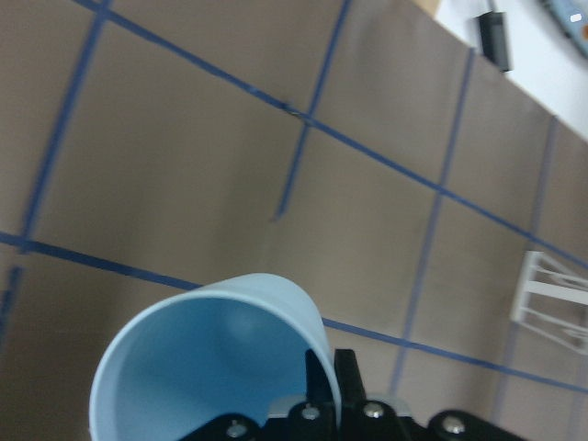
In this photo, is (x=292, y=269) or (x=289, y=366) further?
(x=292, y=269)

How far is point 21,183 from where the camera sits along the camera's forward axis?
39.4cm

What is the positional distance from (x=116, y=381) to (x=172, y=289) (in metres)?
0.32

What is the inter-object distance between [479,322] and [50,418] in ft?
2.01

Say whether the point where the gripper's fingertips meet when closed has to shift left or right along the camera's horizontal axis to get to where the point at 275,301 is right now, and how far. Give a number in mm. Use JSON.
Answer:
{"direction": "left", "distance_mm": 19}

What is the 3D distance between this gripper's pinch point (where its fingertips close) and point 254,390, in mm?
58

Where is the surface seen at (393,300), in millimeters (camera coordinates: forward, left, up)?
(613, -140, -113)

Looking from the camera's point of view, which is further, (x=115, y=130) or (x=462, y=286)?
(x=462, y=286)

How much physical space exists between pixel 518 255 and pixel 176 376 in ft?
2.34

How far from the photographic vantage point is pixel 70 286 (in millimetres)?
418

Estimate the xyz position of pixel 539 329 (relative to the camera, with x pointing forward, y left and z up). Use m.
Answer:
(0.772, -0.441, -0.195)

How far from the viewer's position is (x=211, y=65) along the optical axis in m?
0.47

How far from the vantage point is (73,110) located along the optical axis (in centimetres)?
41.1

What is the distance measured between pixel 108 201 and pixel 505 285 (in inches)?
25.05

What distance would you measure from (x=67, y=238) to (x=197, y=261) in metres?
0.13

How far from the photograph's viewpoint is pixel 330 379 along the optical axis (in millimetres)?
128

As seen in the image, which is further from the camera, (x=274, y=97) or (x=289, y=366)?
(x=274, y=97)

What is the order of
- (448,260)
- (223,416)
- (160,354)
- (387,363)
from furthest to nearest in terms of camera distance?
(448,260), (387,363), (160,354), (223,416)

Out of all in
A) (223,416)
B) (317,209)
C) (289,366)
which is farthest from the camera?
(317,209)

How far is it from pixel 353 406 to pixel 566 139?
858mm

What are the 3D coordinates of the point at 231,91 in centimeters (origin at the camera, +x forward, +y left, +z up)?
(48.3, 7.4, 14.9)

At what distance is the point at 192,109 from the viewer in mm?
464

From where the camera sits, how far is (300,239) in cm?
53.7

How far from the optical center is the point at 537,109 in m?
0.75

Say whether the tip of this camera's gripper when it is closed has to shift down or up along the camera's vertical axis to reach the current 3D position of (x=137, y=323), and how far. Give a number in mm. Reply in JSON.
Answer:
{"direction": "up", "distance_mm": 22}

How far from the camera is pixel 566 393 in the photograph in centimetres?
83.1

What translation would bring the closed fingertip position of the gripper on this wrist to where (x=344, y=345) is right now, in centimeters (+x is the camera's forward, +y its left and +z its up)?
(41.8, -5.3, -11.0)
